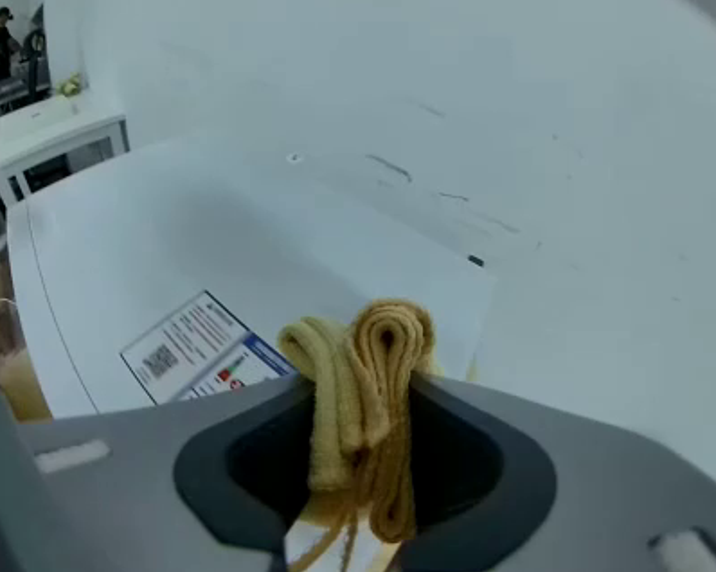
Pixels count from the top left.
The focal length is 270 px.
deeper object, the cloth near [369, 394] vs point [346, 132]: Point [346, 132].
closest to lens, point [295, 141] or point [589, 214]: Point [589, 214].
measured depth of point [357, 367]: 9 cm.
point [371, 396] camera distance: 9 cm.
